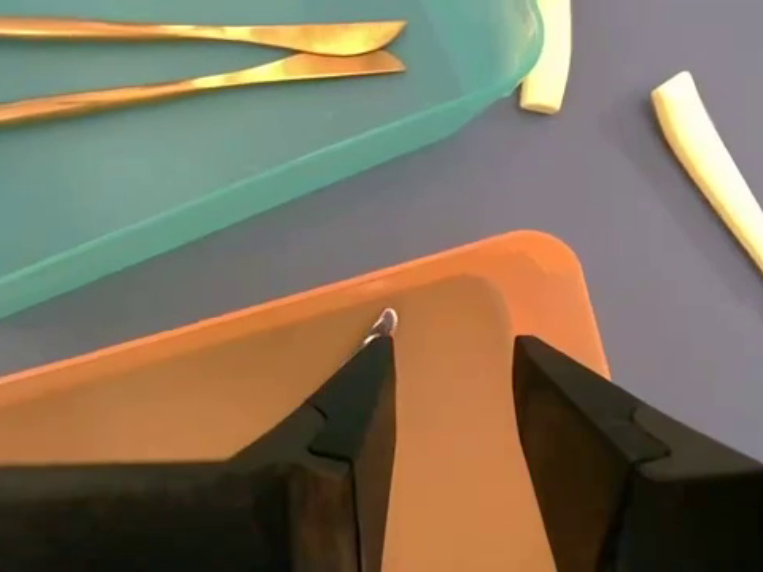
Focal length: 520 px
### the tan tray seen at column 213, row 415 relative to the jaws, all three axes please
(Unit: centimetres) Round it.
Left by 9 centimetres, down by 7 centimetres and forward by 8 centimetres

